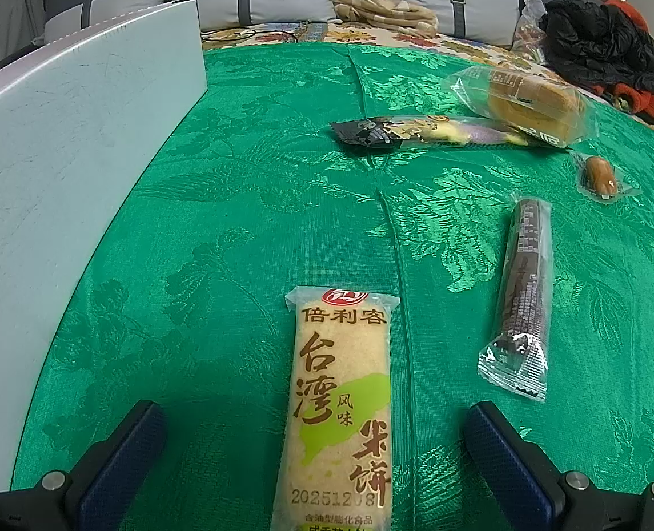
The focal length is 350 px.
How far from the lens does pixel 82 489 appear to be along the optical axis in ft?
0.176

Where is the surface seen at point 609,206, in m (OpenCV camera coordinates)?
(0.219, -0.053, 0.208)

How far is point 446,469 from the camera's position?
0.097 m

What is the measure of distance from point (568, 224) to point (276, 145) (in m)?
0.196

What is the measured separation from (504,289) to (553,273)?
4.3 centimetres

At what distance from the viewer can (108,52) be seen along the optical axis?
5.54 inches

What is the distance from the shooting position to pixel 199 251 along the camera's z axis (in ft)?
0.520

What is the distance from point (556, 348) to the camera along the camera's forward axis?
12.7 cm

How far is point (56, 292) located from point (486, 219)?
22.1 cm

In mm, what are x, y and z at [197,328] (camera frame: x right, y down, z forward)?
(-51, 24, 131)

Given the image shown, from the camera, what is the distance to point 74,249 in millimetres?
141

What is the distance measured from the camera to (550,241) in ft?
0.505

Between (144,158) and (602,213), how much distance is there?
324 millimetres

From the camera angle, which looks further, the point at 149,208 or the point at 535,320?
the point at 149,208

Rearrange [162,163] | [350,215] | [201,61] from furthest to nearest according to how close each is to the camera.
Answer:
[201,61] → [162,163] → [350,215]

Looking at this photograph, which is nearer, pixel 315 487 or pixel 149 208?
pixel 315 487

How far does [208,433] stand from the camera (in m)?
0.104

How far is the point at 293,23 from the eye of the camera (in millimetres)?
935

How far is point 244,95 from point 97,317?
0.791 ft

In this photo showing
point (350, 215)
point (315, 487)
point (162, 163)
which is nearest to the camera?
point (315, 487)

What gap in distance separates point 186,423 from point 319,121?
22.3cm

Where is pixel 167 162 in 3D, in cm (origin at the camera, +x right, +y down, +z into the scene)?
(-10.6, -7.2, 21.5)
